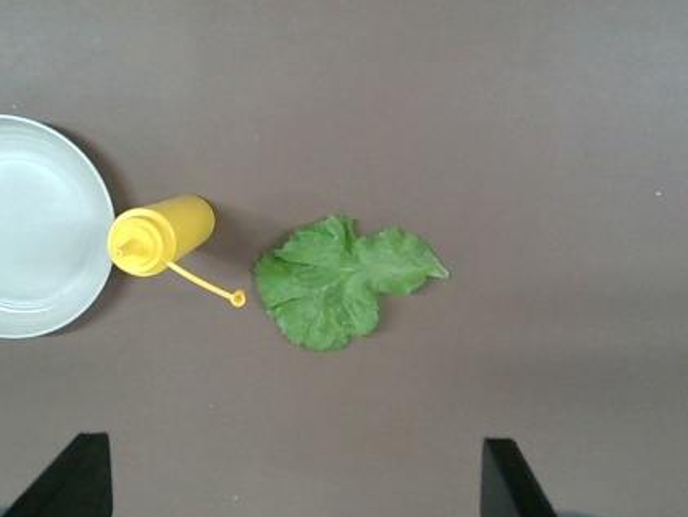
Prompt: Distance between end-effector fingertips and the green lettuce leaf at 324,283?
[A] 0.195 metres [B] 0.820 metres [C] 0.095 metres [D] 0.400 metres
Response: D

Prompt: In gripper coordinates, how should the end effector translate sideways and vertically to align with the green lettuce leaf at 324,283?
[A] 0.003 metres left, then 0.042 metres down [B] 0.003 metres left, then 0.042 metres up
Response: A

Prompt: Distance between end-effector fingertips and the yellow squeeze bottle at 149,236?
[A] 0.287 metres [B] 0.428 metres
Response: A

